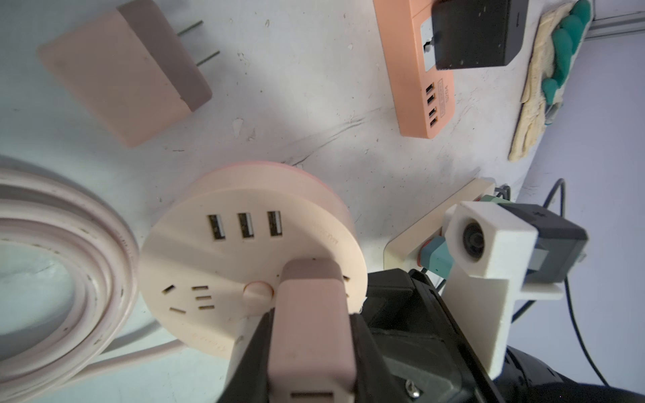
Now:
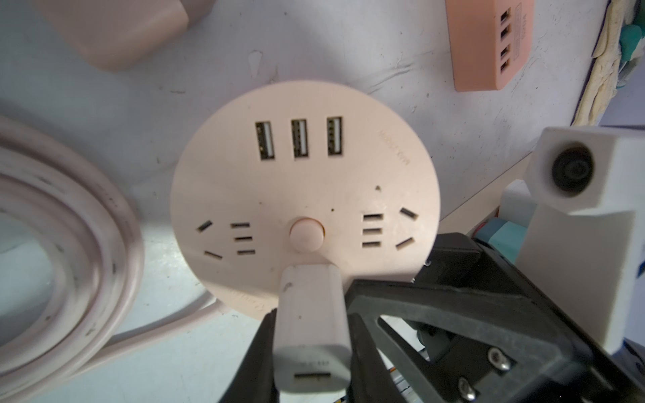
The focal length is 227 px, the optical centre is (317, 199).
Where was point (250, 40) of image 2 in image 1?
[234, 112]
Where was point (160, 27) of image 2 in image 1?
[173, 121]
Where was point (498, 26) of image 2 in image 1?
[424, 96]
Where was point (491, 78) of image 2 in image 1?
[424, 131]
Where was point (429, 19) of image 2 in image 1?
[375, 86]
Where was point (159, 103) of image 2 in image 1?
[164, 159]
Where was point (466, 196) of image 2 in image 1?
[417, 217]
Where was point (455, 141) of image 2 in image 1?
[404, 173]
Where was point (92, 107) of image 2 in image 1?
[115, 164]
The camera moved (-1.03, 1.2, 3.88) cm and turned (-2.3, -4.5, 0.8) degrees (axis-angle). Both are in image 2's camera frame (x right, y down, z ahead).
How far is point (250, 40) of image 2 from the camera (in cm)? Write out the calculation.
Match in image 1: (234, 112)
Lens distortion: small, but non-square pixels can throw off triangulation
Estimated depth: about 10.3 cm
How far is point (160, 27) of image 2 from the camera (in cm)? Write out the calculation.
Match in image 1: (173, 121)
Lens distortion: small, but non-square pixels can throw off triangulation
Estimated depth: about 6.9 cm
